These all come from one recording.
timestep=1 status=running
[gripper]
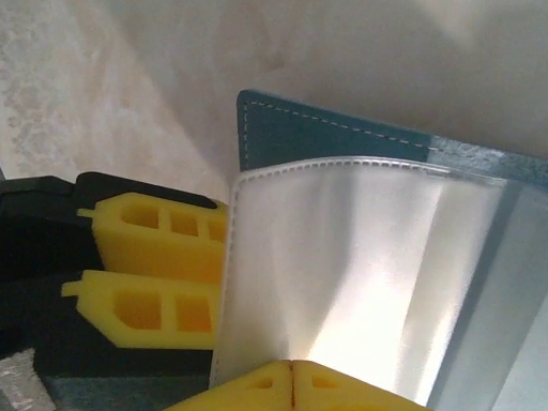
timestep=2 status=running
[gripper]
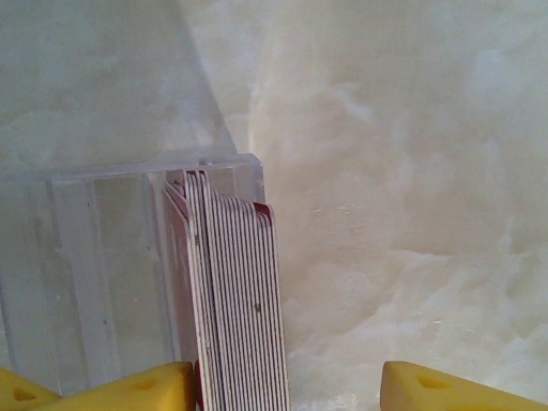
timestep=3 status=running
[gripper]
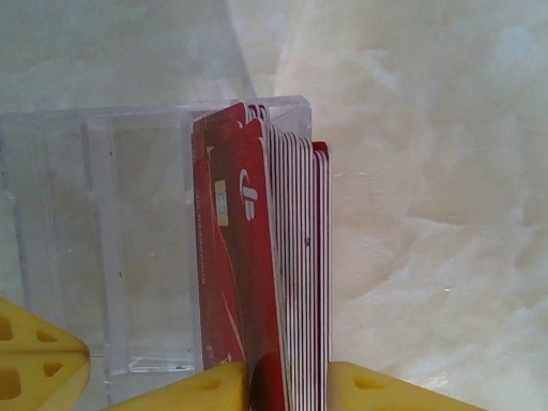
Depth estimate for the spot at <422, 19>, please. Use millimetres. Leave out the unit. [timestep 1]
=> 92
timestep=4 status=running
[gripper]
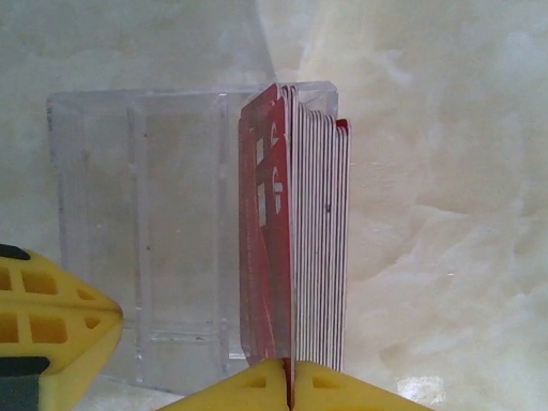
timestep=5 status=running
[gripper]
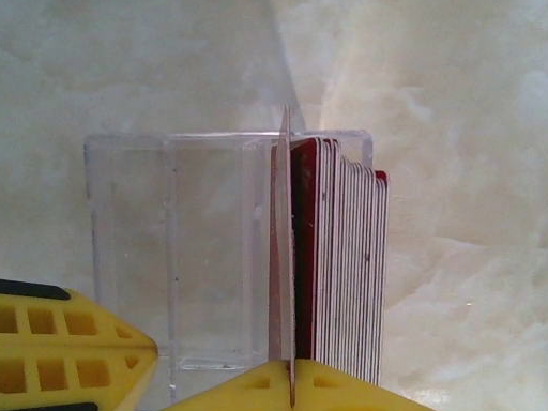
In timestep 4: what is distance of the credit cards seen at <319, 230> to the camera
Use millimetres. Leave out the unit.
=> 104
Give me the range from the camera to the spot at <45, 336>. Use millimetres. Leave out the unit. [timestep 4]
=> 125
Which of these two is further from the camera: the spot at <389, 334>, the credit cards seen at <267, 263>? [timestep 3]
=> spot at <389, 334>
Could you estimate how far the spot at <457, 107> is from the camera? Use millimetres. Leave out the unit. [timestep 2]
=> 153
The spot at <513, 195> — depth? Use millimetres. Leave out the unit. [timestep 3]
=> 160
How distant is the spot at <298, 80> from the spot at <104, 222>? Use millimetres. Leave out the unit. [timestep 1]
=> 66
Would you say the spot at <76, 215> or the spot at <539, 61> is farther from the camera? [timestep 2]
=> spot at <76, 215>
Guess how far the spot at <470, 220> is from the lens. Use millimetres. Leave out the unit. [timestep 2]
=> 156
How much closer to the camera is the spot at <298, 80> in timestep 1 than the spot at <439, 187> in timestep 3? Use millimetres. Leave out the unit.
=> 40
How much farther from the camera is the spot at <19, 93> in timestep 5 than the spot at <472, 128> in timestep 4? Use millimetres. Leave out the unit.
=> 30
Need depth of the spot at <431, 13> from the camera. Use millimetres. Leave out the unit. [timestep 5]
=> 176
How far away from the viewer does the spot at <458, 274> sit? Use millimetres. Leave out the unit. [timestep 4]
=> 180
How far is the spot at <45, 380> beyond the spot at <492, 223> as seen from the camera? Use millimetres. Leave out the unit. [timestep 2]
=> 40
